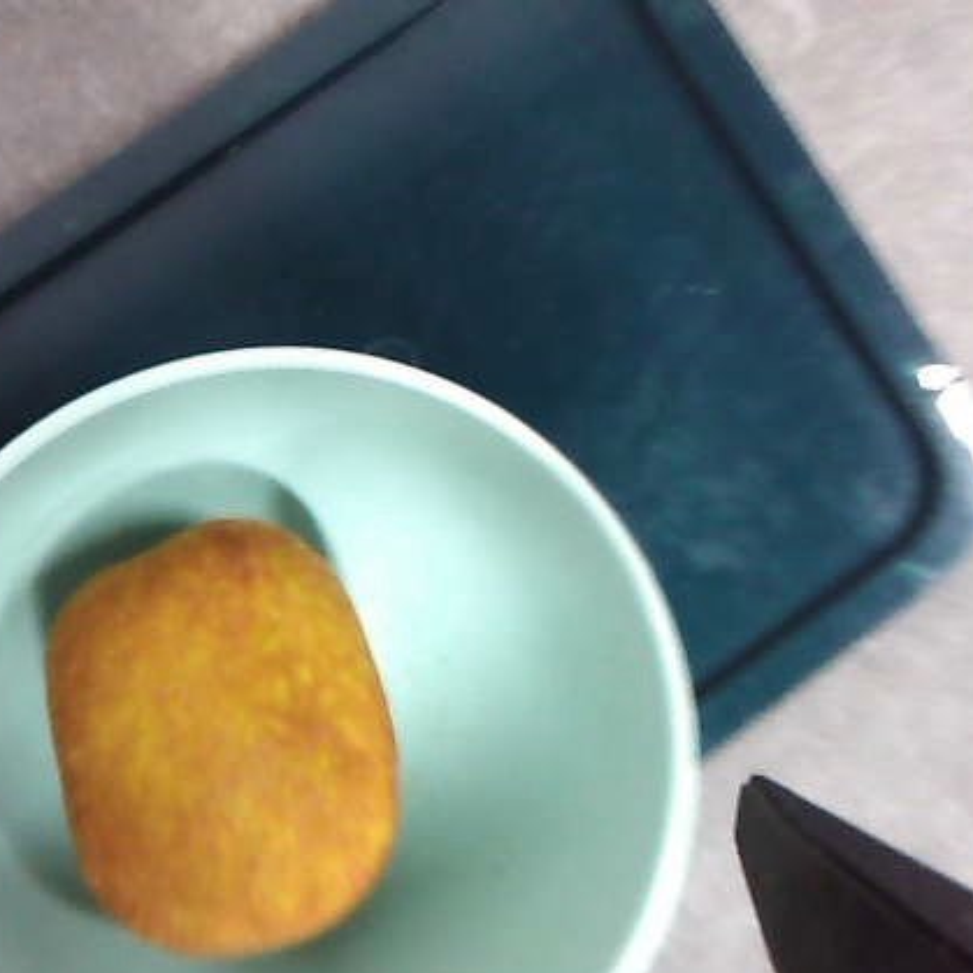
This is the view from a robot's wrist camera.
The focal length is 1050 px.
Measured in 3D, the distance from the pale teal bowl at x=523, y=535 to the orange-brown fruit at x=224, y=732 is 6 cm.
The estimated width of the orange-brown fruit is 5 cm.
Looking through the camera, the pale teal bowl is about 18 cm away.
